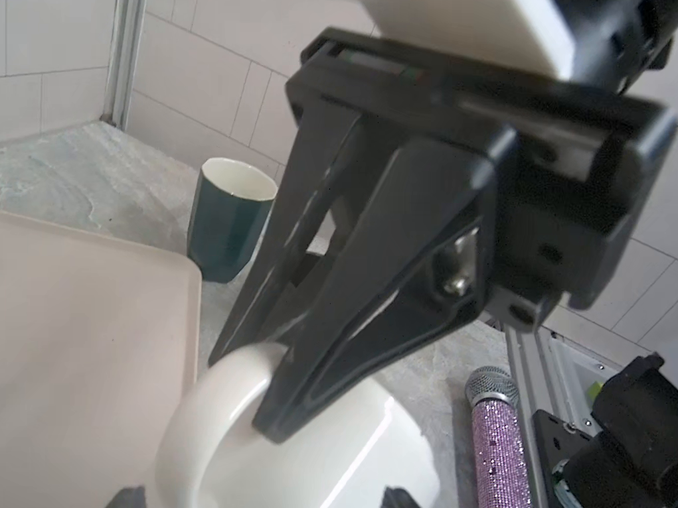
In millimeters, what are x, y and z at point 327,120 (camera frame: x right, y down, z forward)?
(-5, -39, 138)

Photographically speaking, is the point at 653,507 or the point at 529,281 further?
the point at 653,507

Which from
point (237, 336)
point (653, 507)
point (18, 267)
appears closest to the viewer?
point (237, 336)

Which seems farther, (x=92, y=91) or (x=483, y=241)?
(x=92, y=91)

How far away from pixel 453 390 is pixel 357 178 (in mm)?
422

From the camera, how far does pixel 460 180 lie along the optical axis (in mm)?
115

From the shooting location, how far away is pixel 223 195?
0.418m

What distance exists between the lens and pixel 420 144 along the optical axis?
121mm

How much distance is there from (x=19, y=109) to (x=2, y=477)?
1.653 feet

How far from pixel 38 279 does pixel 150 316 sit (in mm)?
107

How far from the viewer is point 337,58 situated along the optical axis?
0.147 m

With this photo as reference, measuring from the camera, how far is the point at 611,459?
41.5cm

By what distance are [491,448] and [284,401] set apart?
0.359 metres

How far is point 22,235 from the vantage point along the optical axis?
1.324 feet

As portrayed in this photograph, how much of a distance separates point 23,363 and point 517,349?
1.881 feet

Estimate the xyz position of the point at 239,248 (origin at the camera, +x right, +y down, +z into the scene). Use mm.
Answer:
(-108, -5, 460)

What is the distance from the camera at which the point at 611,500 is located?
16.23 inches

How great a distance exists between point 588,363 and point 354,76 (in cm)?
65.8

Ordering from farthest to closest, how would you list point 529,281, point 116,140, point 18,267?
point 116,140
point 18,267
point 529,281

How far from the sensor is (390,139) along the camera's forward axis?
5.20 inches

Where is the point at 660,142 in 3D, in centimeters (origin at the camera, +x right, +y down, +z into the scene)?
(6.9, -2.3, 11.2)

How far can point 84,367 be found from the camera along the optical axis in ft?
1.068
